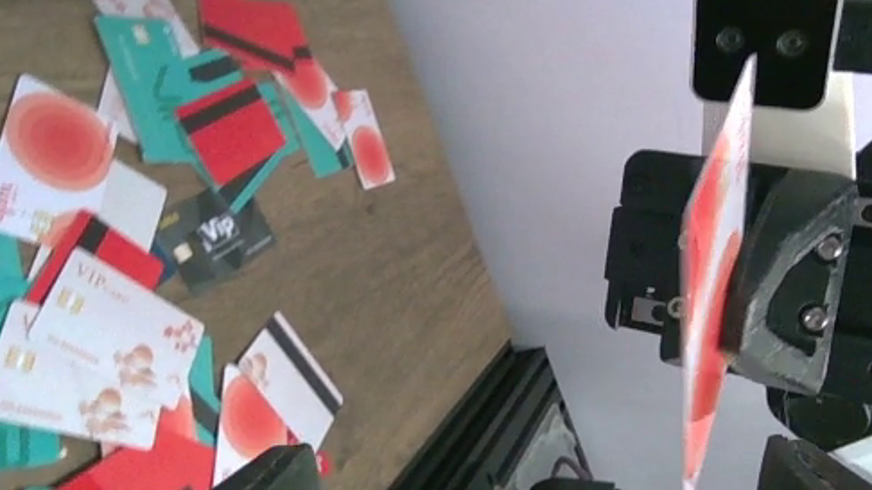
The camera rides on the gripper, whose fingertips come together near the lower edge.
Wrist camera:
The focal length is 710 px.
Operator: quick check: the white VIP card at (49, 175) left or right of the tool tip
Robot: It's left for the white VIP card at (49, 175).
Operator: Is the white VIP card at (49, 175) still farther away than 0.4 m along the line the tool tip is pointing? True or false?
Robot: false
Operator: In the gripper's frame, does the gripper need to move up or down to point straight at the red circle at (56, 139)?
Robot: Go down.
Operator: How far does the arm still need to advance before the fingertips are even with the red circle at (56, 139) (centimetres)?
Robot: 27.7 cm forward.
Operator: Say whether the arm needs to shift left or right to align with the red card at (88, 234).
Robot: The red card at (88, 234)? left.
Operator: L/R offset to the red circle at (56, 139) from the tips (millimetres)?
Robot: About 252 mm left.
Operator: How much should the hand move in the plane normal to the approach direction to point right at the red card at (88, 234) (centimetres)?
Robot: Go 23.6 cm left and 8.6 cm down.
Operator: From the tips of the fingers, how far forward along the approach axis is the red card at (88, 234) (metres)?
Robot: The red card at (88, 234): 0.258 m.
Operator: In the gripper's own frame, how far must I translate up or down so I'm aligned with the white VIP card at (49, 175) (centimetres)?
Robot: It's 5.4 cm down.
